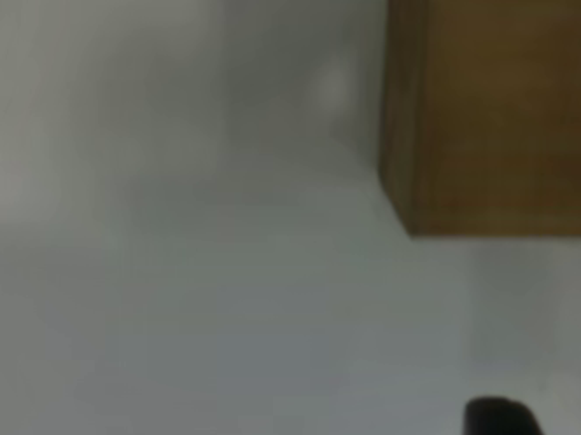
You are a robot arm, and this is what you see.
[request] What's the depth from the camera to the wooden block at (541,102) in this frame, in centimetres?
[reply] 13.1 centimetres
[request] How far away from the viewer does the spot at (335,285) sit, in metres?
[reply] 0.179 metres
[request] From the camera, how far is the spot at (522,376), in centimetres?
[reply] 18.5 centimetres
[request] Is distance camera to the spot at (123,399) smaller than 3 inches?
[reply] no
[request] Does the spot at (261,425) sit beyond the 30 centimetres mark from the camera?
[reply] no
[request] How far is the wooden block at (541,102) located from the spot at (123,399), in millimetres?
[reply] 90 millimetres
